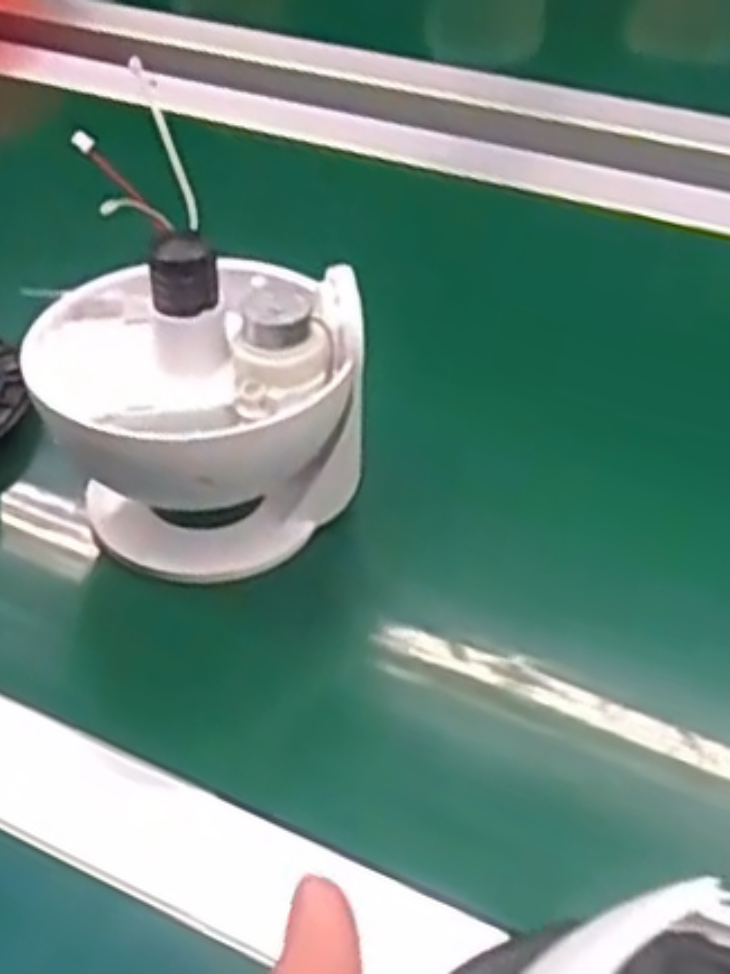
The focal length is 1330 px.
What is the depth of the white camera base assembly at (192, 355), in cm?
49.7
